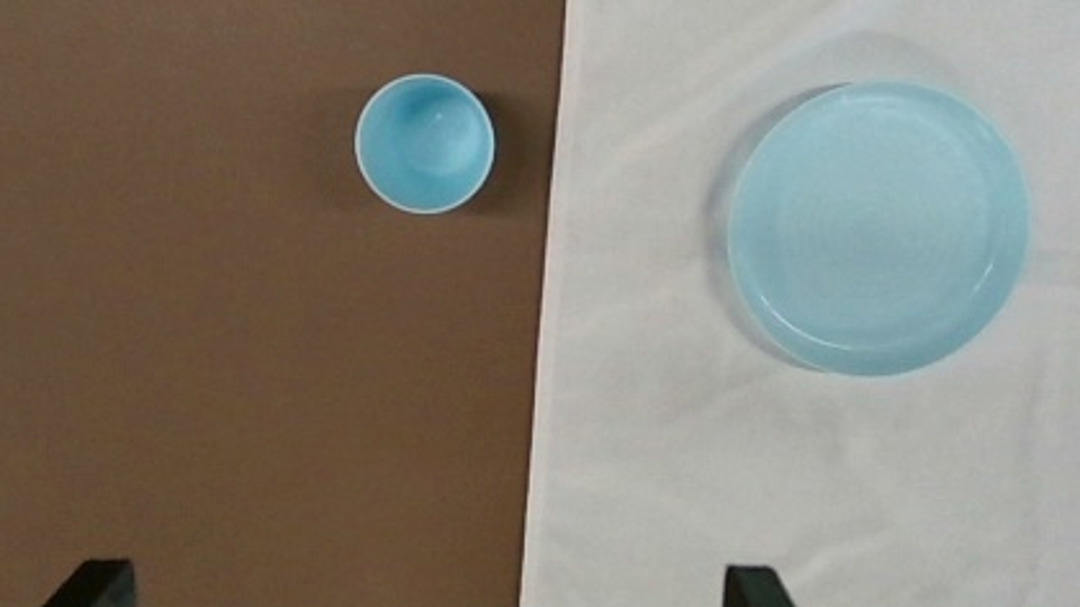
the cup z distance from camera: 63.1 centimeters.
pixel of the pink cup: Can't see any pink cup.
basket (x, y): Not in the image.
